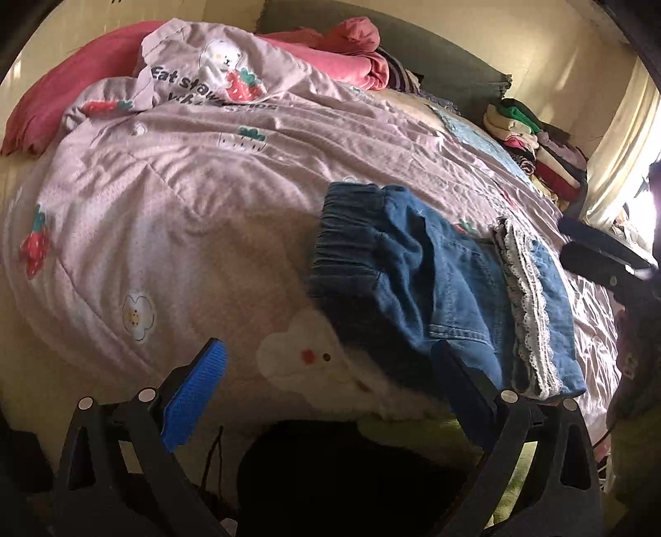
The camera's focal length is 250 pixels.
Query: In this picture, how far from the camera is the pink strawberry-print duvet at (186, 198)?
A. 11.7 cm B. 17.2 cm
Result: B. 17.2 cm
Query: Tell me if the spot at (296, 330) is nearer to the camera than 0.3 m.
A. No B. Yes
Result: B. Yes
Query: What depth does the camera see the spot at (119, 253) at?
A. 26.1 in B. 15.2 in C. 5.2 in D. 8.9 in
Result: C. 5.2 in
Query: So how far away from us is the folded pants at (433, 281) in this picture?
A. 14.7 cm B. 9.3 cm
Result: A. 14.7 cm
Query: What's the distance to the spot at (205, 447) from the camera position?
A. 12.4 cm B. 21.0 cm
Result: A. 12.4 cm
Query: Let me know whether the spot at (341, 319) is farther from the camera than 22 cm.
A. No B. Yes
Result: A. No
